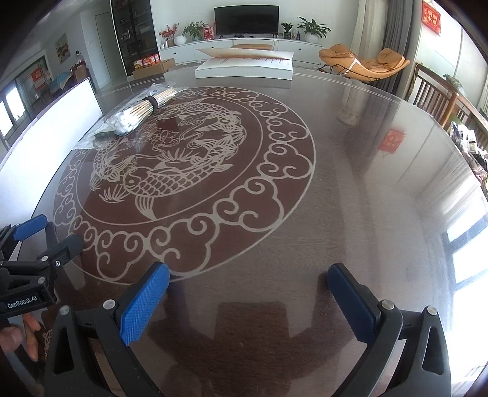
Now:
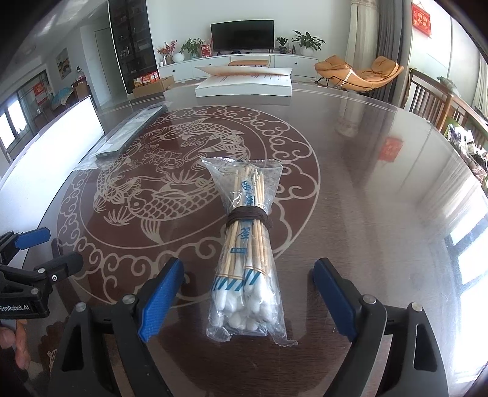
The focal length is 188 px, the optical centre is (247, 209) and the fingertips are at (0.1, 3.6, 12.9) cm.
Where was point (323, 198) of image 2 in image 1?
[318, 179]
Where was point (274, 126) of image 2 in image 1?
[272, 107]
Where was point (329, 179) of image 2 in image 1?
[326, 162]
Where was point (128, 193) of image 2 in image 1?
[124, 171]
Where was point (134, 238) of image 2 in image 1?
[128, 215]
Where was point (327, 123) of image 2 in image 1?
[328, 109]
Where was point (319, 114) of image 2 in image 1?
[320, 99]
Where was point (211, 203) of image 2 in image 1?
[205, 180]
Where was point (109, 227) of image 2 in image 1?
[105, 204]
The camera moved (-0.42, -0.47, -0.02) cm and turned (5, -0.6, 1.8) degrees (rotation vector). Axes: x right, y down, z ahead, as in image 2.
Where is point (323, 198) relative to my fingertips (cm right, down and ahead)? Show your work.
Same point in image 1: (318, 179)
Lens distortion: small
With the camera's turn undone = (318, 179) rotated by (-5, 0.6, -1.8) degrees = (319, 193)
Shift in y = 193 − 198 = -5 px, too small to triangulate
Estimated depth ≈ 15.8 cm
Right of the camera ≈ 6.8 cm
Down from the camera ≈ -1.0 cm
Offset = (right, down, depth) − fingertips = (6.8, -1.0, 15.8) − (0.1, 3.6, 12.9) = (6.7, -4.6, 2.9) cm
Is that point where the fingertips would close? no
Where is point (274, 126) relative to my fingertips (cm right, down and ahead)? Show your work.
Same point in image 1: (272, 107)
Lens distortion: too large to triangulate
Estimated depth ≈ 24.1 cm
Right of the camera ≈ 3.8 cm
Down from the camera ≈ -11.6 cm
Offset = (right, down, depth) − fingertips = (3.8, -11.6, 24.1) − (0.1, 3.6, 12.9) = (3.7, -15.2, 11.2) cm
Is that point where the fingertips would close? no
